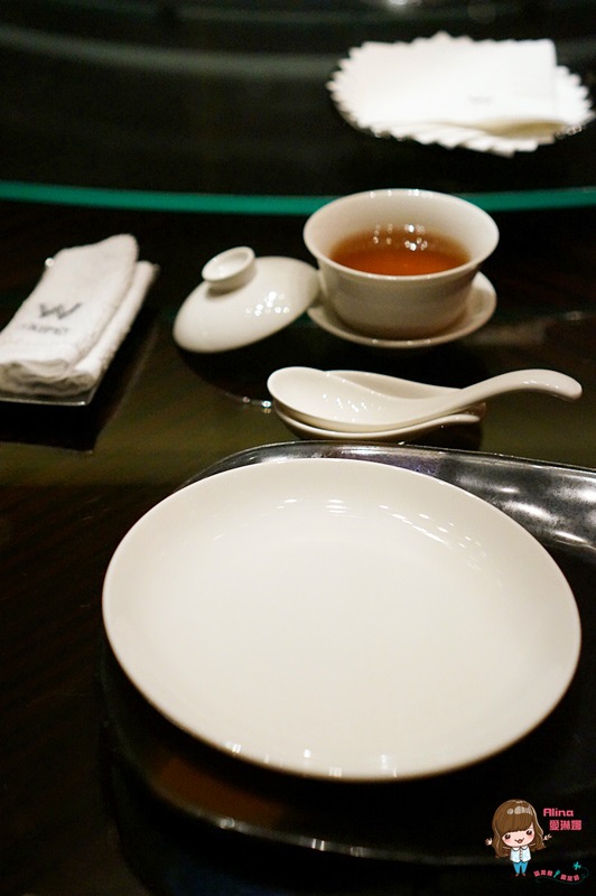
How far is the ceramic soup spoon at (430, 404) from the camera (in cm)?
59.0
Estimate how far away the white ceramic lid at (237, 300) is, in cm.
66.8
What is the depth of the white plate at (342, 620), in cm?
47.5
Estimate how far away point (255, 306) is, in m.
0.66
